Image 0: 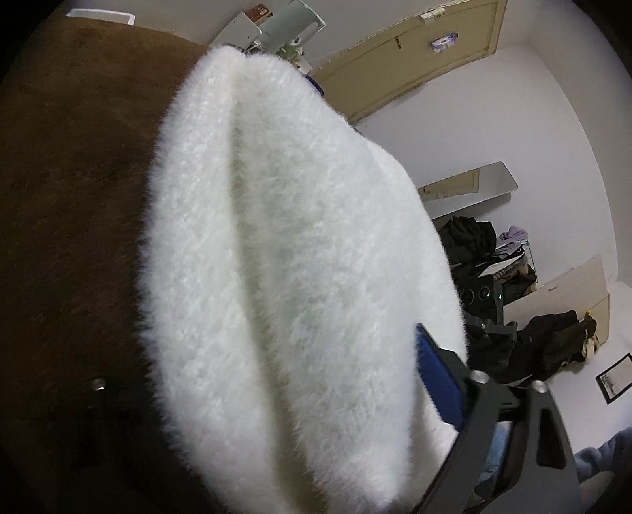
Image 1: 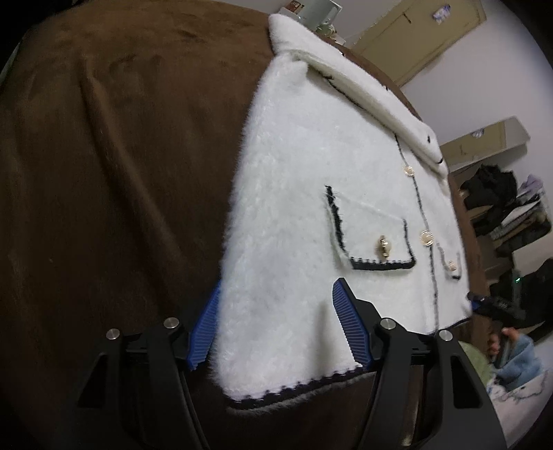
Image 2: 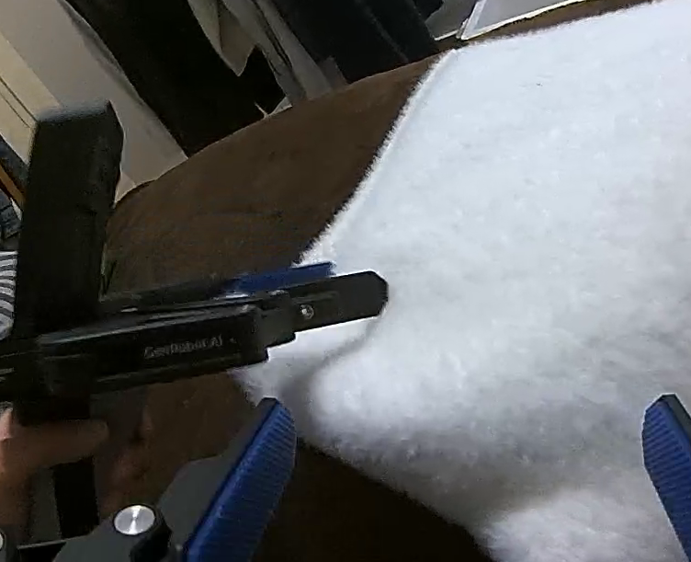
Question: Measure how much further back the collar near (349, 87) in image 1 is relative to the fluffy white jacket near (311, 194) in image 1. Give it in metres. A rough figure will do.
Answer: roughly 0.1 m

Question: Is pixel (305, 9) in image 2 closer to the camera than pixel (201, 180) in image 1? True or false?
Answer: false

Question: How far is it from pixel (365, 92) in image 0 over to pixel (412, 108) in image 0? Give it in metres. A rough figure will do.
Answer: roughly 0.5 m

